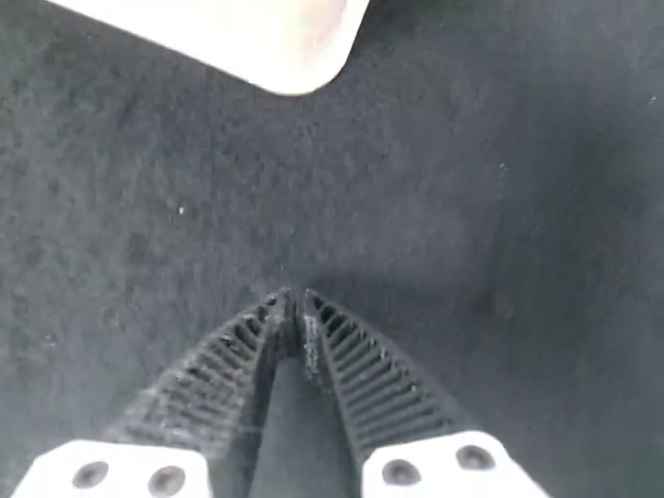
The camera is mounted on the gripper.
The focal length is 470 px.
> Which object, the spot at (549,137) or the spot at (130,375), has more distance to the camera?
The spot at (549,137).
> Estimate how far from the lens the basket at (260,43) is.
14.6 centimetres.
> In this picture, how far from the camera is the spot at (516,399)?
15.3 centimetres.
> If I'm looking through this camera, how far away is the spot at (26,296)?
13.4 centimetres.
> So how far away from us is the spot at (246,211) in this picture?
14.9 centimetres.
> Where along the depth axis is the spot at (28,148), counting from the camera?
14.3 centimetres.
